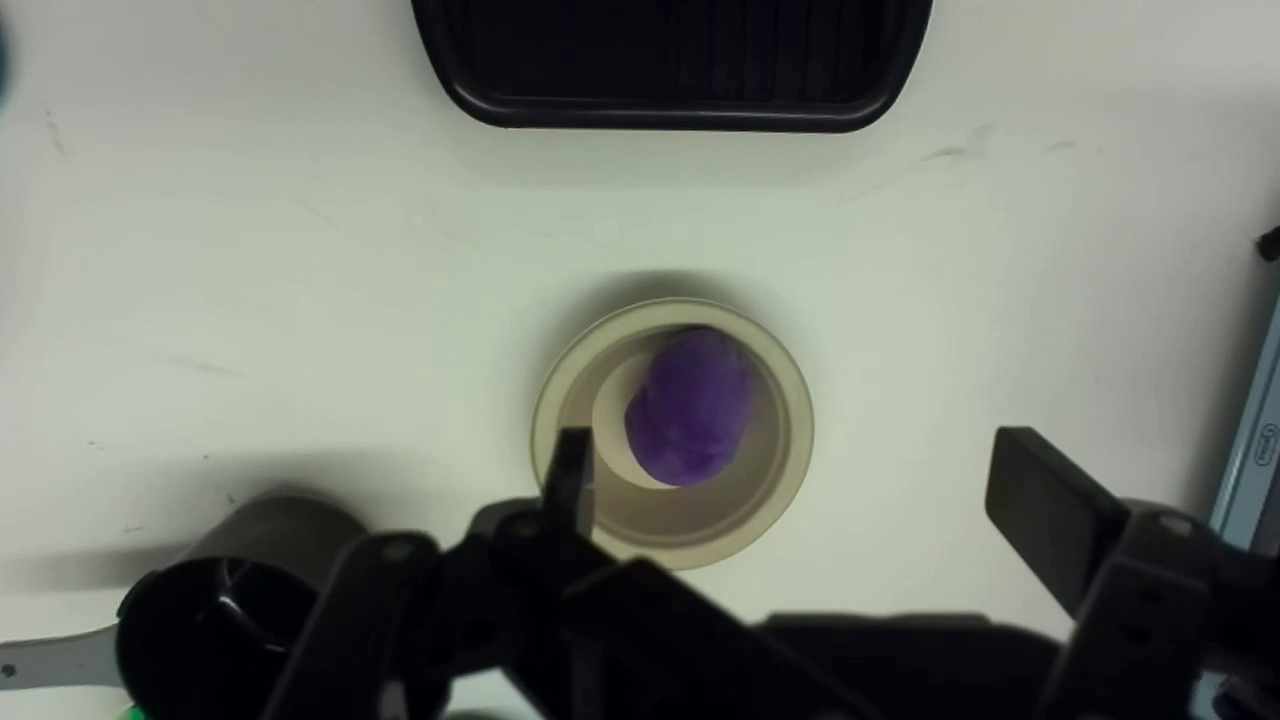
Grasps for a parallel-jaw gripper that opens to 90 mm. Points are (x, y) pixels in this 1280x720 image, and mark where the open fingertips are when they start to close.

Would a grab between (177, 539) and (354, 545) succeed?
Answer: No

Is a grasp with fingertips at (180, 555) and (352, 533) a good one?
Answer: No

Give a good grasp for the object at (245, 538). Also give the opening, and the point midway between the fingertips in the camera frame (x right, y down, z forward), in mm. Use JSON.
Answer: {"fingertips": [[189, 511], [353, 556]], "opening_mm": 83, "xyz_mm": [-191, 89, 378]}

